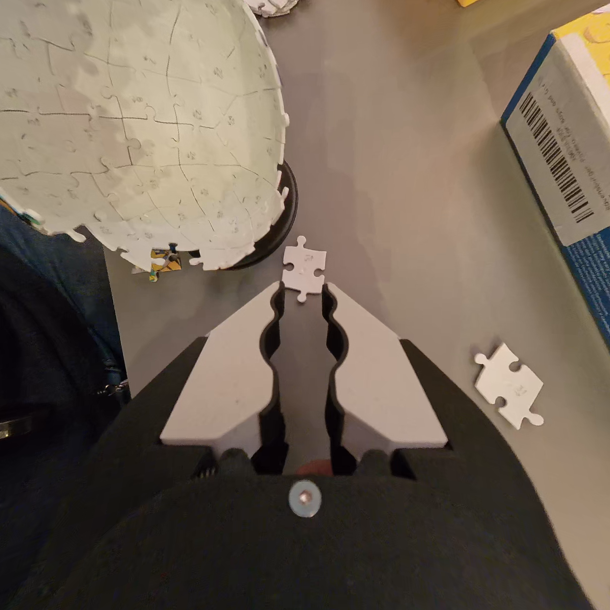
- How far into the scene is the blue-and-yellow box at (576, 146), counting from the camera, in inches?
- It's roughly 4.7 inches from the lens.
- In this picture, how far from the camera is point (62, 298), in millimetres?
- Close to 236 millimetres.
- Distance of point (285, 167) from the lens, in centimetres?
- I'd say 17.8 centimetres.
